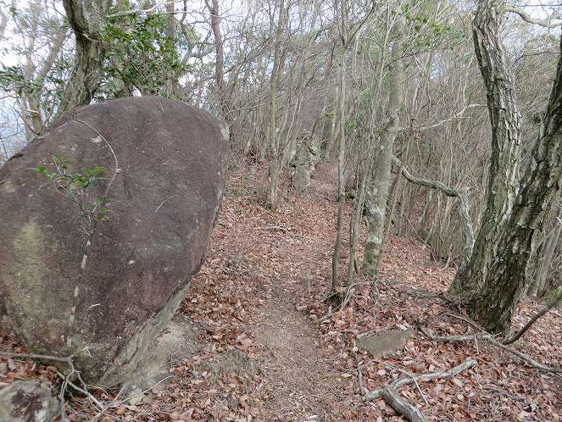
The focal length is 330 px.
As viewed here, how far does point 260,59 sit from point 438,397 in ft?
35.5

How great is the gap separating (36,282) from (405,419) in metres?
4.04

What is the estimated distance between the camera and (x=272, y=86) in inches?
404

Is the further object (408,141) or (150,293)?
(408,141)

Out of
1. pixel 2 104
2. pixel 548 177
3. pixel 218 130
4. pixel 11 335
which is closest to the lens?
pixel 11 335

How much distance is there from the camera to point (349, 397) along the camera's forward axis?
3.97 metres

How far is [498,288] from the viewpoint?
4416 mm

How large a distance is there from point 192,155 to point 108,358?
112 inches

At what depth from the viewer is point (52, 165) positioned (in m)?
3.78

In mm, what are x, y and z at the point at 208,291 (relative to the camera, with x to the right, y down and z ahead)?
(-1264, 1408, 5814)

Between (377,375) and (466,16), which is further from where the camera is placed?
(466,16)

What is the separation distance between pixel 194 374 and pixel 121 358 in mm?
945

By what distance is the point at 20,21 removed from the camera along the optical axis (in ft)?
29.9

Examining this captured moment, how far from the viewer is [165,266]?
390 centimetres

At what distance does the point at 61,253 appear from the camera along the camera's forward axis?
344 centimetres

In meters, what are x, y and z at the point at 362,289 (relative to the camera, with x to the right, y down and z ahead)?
(1.43, 1.38, 5.78)

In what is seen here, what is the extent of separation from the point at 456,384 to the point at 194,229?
377 centimetres

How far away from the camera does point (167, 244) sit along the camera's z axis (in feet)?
13.2

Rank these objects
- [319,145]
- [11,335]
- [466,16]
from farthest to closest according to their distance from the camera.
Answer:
1. [319,145]
2. [466,16]
3. [11,335]

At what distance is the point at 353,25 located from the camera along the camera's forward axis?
5.19 meters

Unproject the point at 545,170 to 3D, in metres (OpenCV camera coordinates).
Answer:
(3.07, -0.47, 3.79)

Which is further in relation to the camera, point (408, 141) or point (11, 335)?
point (408, 141)

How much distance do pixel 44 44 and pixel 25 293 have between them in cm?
863
